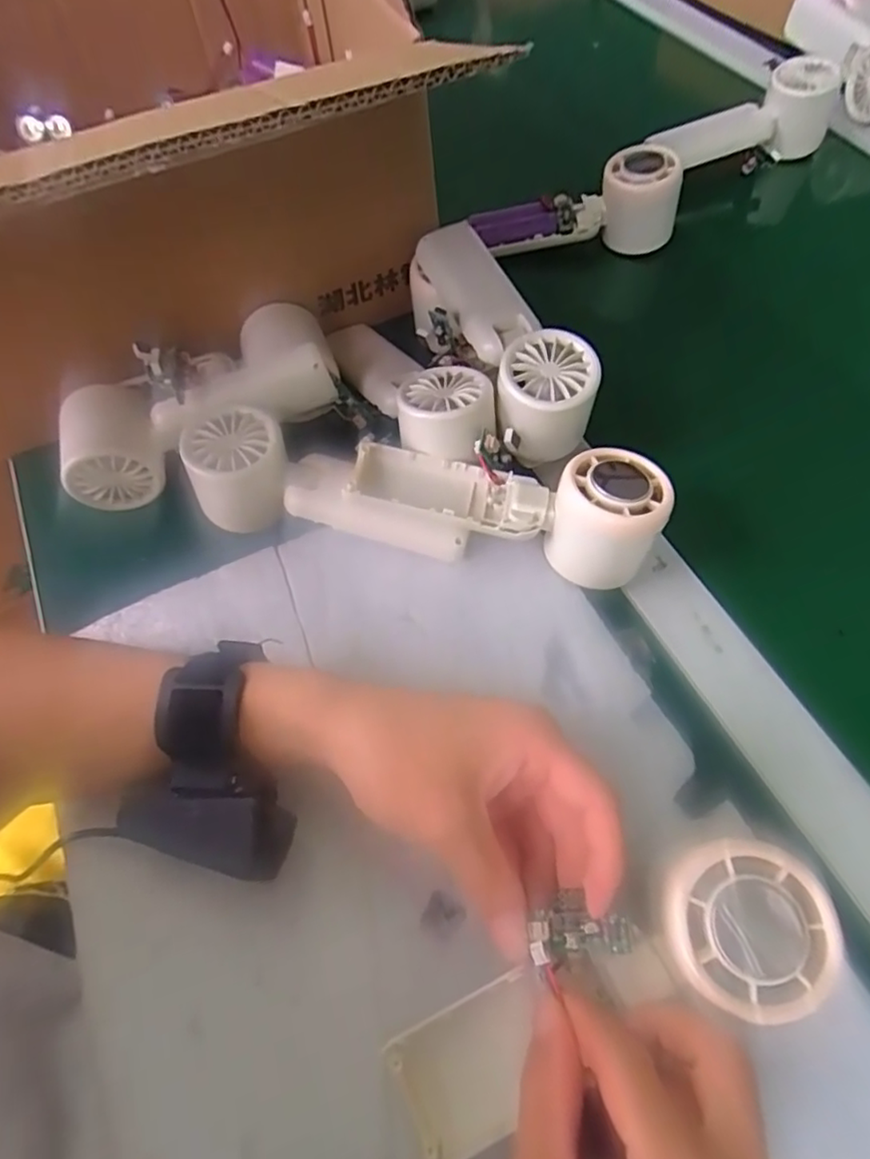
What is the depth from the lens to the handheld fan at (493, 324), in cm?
38.3
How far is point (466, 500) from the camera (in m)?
0.324
